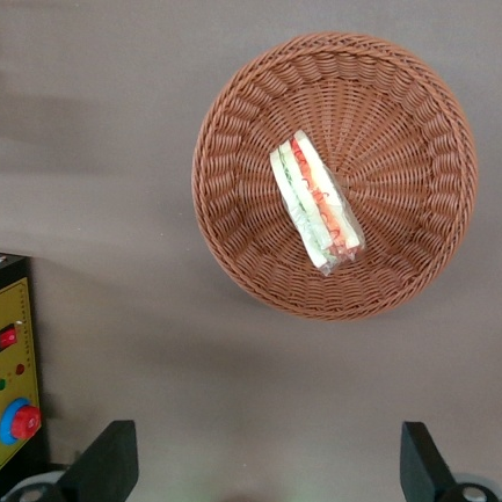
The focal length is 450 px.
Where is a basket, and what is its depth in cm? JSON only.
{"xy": [386, 124], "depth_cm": 47.7}
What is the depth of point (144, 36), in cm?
47.8
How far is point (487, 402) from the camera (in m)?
0.600
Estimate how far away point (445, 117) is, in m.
0.436
